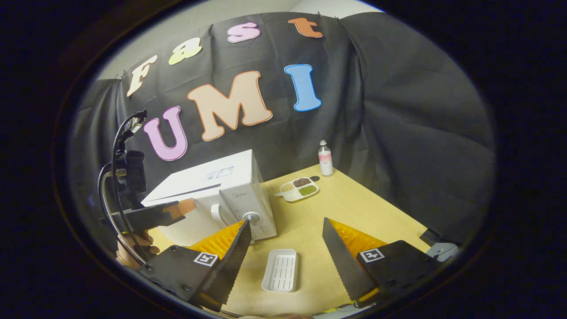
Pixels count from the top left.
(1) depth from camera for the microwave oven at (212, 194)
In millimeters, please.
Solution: It's 292 millimeters away.
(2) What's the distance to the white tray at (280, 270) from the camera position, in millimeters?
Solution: About 257 millimeters.
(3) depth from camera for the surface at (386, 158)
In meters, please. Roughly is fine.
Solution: I'd estimate 0.76 meters.
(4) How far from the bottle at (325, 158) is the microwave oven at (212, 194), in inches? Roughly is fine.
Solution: About 20 inches apart.
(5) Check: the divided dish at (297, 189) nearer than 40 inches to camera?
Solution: yes
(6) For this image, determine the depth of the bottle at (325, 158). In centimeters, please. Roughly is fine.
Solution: The bottle at (325, 158) sits about 64 centimeters away.
